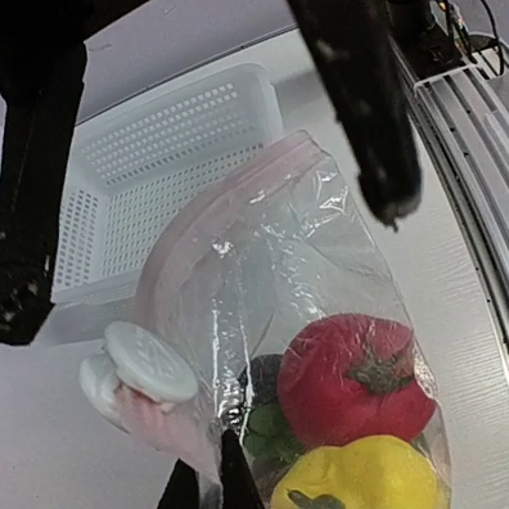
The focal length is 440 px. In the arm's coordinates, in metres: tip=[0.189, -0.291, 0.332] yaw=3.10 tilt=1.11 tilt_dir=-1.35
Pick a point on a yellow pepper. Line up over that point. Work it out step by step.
Yellow pepper: pixel (365, 490)
Spot straight below the gripper: (312, 464)
Error right in the picture ≈ 0.023 m
Error up in the picture ≈ -0.014 m
Picture right, in the arm's axes = (cos(yaw), sin(yaw)) = (cos(3.10), sin(3.10)) = (-0.999, 0.042)
Picture up, in the arm's axes = (-sin(yaw), cos(yaw)) = (-0.042, -0.999)
Move = error right × picture right + error up × picture up = 0.023 × (-0.999, 0.042) + (-0.014) × (-0.042, -0.999) = (-0.022, 0.015) m
Goal = tip + move = (0.189, -0.291) + (-0.022, 0.015) = (0.167, -0.276) m
Length of the move = √((-0.022)² + 0.015²) = 0.027 m
Lined up before the move (within 0.02 m)? 0.027 ≥ 0.02, so no
